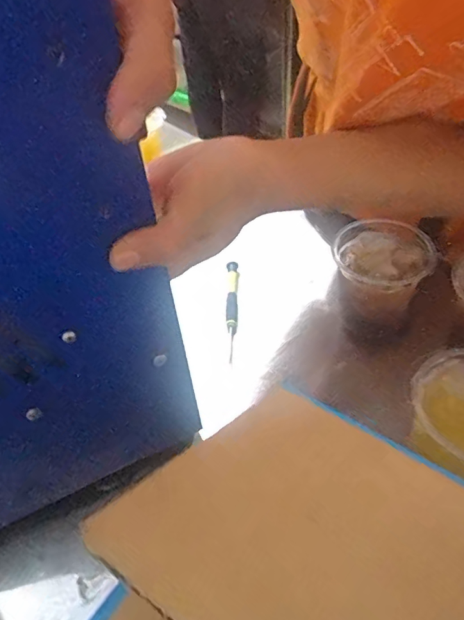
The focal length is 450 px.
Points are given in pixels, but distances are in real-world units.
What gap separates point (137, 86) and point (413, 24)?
0.475 feet

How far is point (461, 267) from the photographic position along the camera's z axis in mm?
391

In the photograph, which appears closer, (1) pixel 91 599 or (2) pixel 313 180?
(2) pixel 313 180

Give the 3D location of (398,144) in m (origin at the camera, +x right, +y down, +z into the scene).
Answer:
(0.107, -0.106, 0.292)

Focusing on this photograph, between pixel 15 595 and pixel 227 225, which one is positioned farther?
pixel 15 595

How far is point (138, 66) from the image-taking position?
6.90 inches

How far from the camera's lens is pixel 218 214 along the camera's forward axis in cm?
26.5

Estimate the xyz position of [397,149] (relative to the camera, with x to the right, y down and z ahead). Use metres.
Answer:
(0.107, -0.103, 0.292)

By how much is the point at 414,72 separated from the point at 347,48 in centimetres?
5.4

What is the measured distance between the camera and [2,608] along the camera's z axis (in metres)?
0.326

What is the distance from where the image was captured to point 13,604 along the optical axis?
0.327 m

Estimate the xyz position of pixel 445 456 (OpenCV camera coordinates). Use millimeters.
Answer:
(127, 87, 271)

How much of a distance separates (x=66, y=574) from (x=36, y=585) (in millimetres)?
22

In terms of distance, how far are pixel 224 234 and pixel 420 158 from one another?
0.143 metres

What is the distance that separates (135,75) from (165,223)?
77 millimetres

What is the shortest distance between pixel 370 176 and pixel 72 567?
0.352 meters

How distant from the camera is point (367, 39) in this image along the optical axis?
0.253 metres

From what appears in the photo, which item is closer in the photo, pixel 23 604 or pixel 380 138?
pixel 380 138

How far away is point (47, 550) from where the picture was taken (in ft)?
1.157

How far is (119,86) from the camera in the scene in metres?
0.176

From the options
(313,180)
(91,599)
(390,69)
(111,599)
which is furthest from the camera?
(91,599)

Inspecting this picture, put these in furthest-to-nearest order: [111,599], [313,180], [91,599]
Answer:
[91,599]
[313,180]
[111,599]

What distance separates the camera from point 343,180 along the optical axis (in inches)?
11.42
